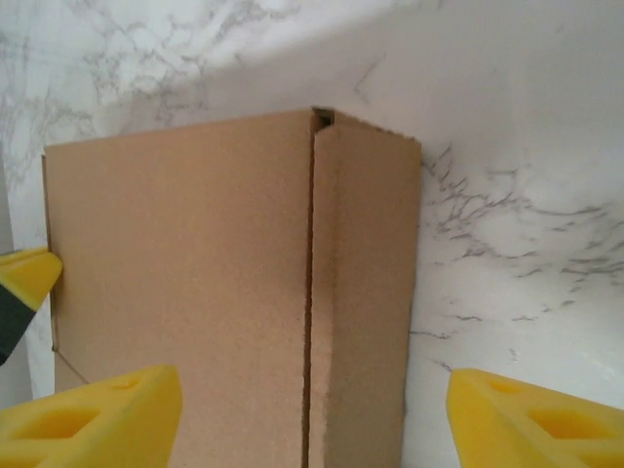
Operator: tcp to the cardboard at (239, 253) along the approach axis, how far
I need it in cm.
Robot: 4.5 cm.
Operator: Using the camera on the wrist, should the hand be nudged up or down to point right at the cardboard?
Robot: Up.
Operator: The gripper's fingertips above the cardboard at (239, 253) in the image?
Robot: No.
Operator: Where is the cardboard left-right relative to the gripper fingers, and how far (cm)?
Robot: Left by 2.5 cm.
